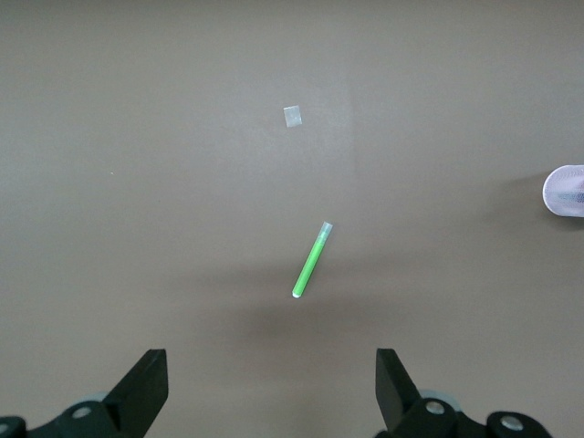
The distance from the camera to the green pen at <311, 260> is 572 mm.
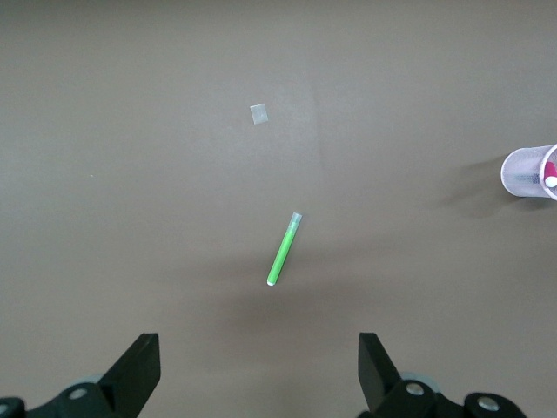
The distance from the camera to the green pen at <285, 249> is 574 mm.
